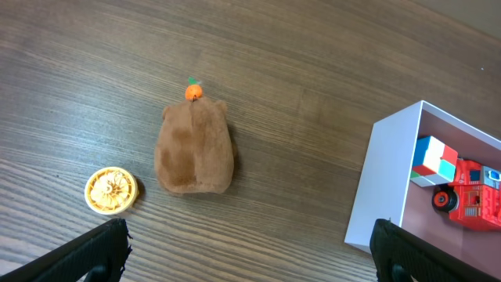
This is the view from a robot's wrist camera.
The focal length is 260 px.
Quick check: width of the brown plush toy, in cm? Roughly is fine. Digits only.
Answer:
7
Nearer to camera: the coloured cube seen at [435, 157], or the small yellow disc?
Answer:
small yellow disc
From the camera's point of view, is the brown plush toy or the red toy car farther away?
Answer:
red toy car
